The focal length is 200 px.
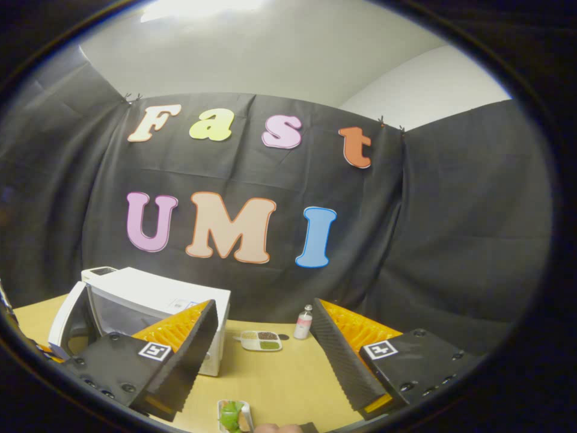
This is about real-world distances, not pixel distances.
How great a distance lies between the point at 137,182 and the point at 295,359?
1.116 m

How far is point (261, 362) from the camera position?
1.598 feet

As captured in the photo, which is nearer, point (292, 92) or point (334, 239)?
point (334, 239)

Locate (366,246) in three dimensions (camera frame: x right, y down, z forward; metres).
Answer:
(0.409, 0.172, 0.943)

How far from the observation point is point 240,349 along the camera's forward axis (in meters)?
0.549

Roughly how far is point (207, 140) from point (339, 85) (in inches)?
65.31

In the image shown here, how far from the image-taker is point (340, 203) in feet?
3.058

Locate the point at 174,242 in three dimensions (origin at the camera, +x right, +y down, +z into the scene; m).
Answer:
(-0.508, 0.130, 0.752)

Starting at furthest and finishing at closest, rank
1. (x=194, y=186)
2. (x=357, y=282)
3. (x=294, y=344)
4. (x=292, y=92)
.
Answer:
(x=292, y=92) > (x=357, y=282) > (x=194, y=186) > (x=294, y=344)

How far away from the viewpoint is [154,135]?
0.751 metres

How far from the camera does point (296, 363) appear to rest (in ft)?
1.654

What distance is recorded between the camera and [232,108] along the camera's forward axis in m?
0.873

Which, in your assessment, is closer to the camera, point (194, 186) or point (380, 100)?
point (194, 186)

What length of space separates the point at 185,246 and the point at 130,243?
0.296 meters

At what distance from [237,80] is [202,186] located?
5.069 ft

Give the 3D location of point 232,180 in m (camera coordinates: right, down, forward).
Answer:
(-0.249, -0.186, 0.836)

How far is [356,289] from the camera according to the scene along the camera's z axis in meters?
0.937

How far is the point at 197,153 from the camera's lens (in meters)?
0.810

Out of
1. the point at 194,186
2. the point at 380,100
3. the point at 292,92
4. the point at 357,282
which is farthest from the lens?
the point at 292,92

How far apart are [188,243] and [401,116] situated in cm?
164.0

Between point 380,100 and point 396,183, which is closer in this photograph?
point 396,183

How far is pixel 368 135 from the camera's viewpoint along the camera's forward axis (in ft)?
3.322

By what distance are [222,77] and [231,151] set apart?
1.349m
